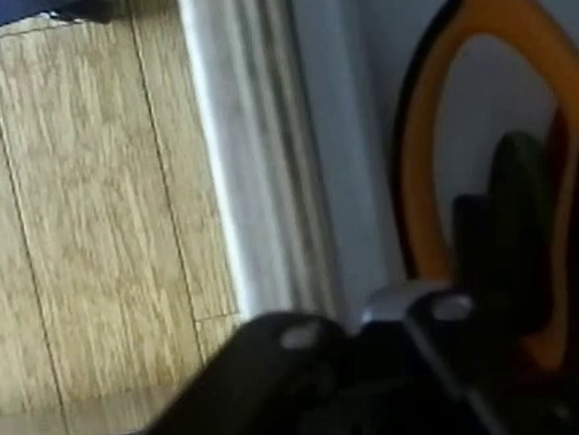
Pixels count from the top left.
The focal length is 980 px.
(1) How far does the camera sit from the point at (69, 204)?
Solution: 37.9 inches
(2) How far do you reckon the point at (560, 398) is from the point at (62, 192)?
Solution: 35.3 inches
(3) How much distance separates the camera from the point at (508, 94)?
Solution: 7.4 inches
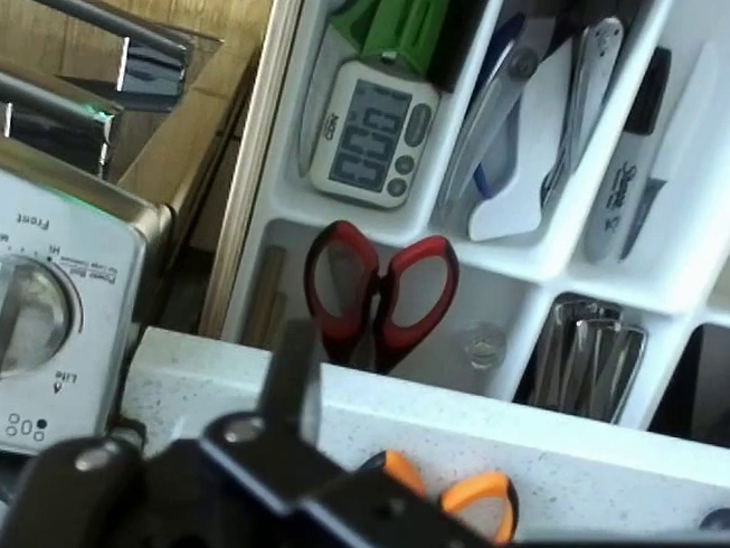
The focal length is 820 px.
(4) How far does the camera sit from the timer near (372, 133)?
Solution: 19.2 inches
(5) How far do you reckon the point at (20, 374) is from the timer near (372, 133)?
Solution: 9.4 inches
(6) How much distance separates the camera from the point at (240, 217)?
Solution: 17.7 inches
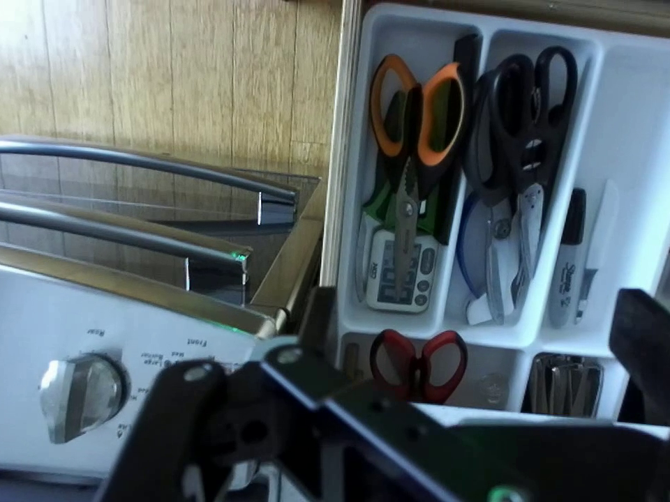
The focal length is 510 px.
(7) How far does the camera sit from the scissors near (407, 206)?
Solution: 17.7 inches
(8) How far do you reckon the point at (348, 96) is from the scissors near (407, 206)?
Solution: 4.6 inches
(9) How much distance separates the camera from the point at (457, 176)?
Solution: 16.7 inches
